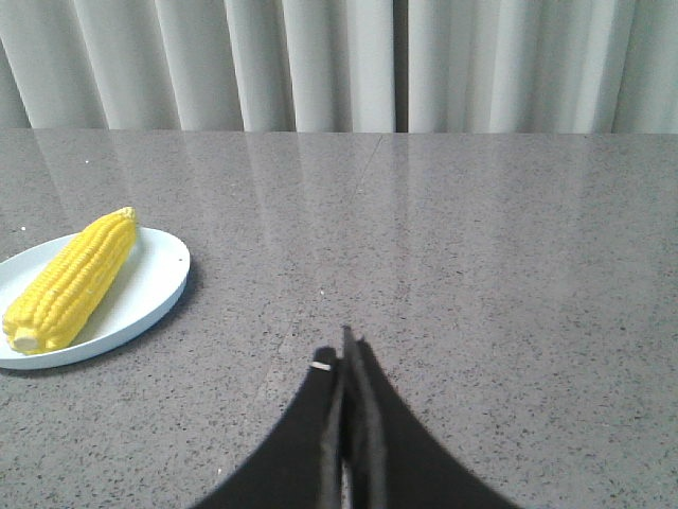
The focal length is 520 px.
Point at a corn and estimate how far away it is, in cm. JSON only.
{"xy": [48, 315], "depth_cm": 37.1}
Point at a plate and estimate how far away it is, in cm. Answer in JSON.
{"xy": [149, 283], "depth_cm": 45.5}
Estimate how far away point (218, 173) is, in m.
0.678
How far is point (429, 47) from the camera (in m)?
0.711
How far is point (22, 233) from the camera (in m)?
0.568
